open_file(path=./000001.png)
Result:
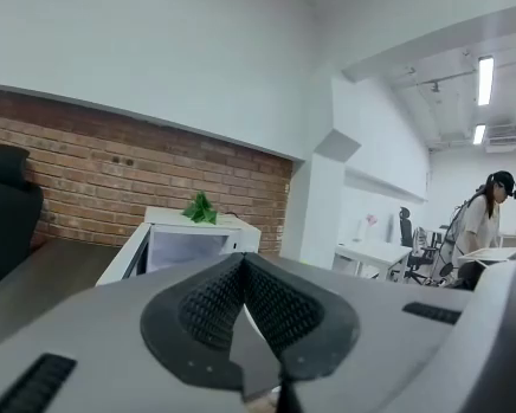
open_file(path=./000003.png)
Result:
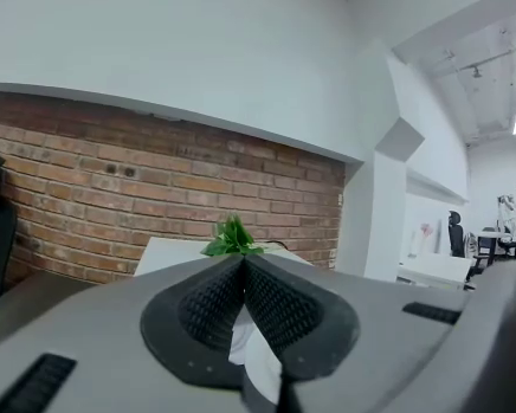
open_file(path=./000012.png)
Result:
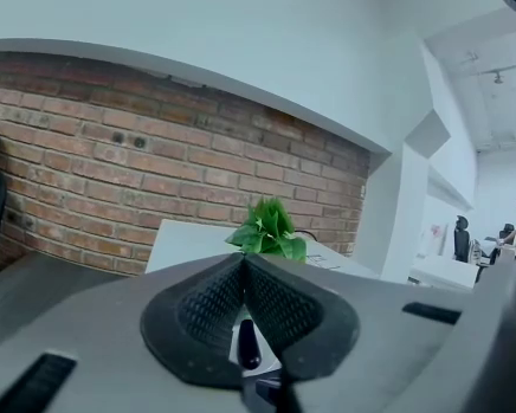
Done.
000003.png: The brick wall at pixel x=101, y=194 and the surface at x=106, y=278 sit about 30.9 cm from each other.
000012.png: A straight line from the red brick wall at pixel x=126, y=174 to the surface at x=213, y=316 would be 53.1 cm long.
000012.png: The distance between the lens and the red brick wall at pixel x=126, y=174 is 44.2 cm.
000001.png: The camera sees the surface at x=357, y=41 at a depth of 88.2 cm.
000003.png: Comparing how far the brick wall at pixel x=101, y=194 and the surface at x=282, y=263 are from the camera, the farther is the brick wall at pixel x=101, y=194.
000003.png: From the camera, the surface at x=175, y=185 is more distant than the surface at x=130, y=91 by 21.6 cm.
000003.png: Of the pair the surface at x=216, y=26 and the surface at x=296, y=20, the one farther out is the surface at x=296, y=20.
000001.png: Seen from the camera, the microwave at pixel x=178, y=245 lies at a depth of 82.7 cm.
